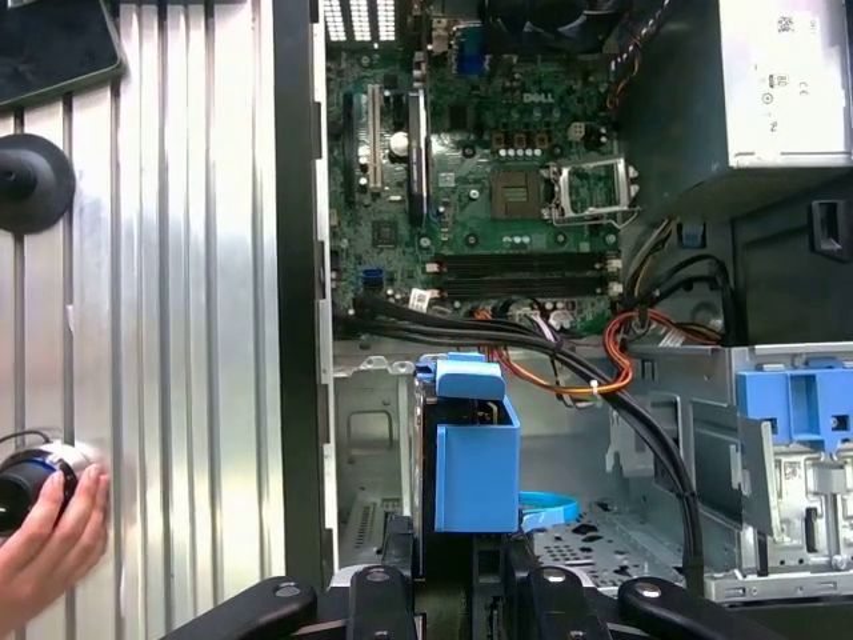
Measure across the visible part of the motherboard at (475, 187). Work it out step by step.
Actual size ~ 22.2 cm
Edges: (473, 25), (478, 308)
Size in the image = sqrt((478 - 473)**2 + (308 - 25)**2) = 283 px
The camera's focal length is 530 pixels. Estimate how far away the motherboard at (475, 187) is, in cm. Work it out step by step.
Distance from the camera = focal length * actual size / size in the image = 530 * 22.2 / 283 = 41.6 cm
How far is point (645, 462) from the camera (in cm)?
39.7
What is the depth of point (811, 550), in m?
0.296
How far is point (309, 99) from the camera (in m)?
0.279
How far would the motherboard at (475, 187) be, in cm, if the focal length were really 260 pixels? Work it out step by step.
Distance from the camera = focal length * actual size / size in the image = 260 * 22.2 / 283 = 20.4 cm
